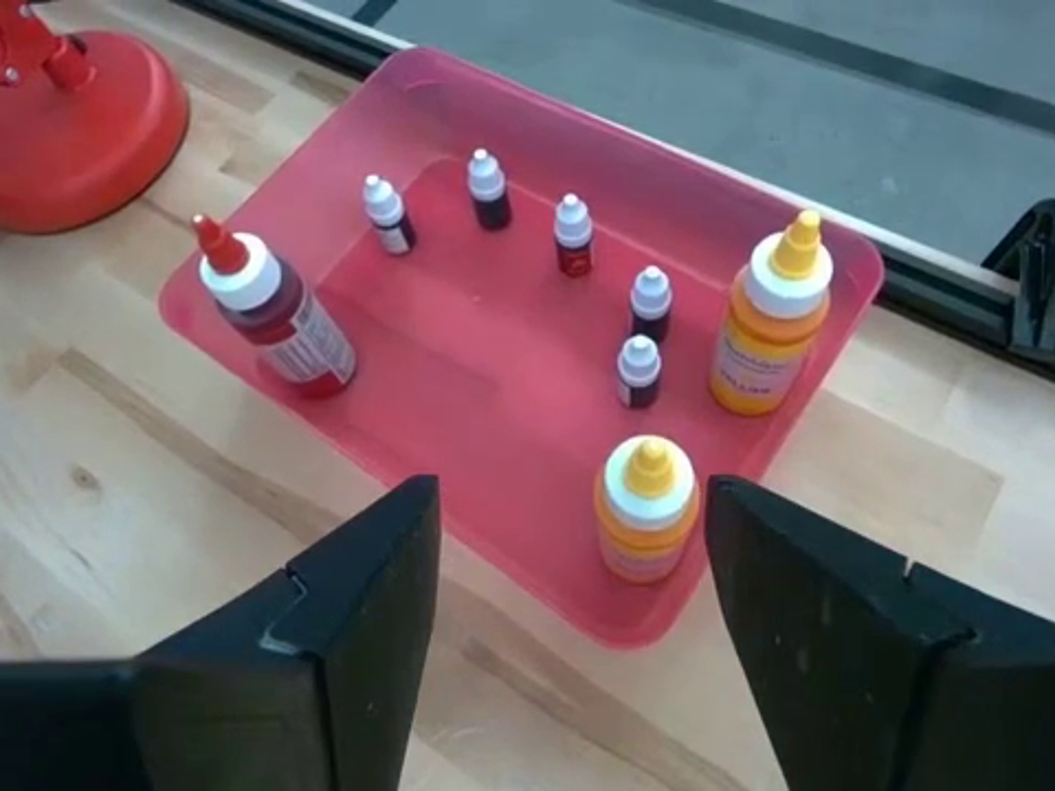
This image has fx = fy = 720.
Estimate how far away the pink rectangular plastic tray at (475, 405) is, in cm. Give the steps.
True span ≈ 26.3 cm
Edges: (285, 164), (767, 462)
Span in pixels = √((767 − 285)² + (462 − 164)²) = 567 px
Depth = focal length × true span / span in pixels = 720 × 26.3 / 567 = 33.4 cm
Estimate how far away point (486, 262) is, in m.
0.377
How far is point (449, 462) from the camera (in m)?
0.333
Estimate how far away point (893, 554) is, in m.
0.081
